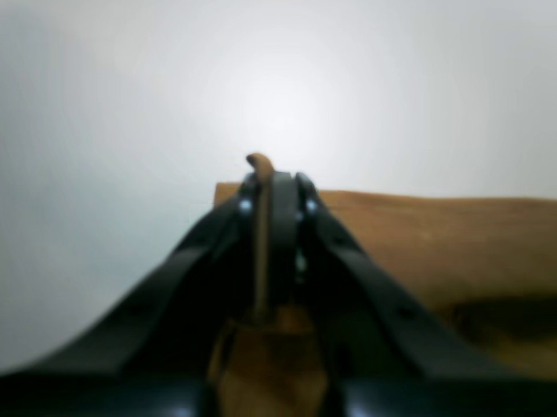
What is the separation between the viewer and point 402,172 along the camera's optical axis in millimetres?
178

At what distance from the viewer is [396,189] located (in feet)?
0.575

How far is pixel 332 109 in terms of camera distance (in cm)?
18.9

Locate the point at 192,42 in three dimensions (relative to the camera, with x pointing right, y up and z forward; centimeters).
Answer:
(-5.6, 10.8, 20.4)

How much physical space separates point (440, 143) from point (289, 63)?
102 mm

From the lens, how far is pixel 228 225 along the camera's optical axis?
0.313 feet

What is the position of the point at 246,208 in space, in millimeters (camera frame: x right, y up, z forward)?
(-10, 0, 103)

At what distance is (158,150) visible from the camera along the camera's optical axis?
0.606ft

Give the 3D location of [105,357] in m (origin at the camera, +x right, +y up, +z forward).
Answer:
(-0.027, -0.023, 0.048)

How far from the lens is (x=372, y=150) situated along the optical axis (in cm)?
18.2

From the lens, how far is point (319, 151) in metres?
0.182

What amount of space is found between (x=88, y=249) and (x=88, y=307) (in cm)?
3.1

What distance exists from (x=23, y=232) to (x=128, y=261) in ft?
0.217

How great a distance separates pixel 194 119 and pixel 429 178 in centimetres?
14.0

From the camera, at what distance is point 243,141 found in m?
0.185

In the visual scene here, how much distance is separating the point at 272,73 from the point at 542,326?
19.2cm

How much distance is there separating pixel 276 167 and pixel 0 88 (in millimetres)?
191

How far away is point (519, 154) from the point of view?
18.1 centimetres
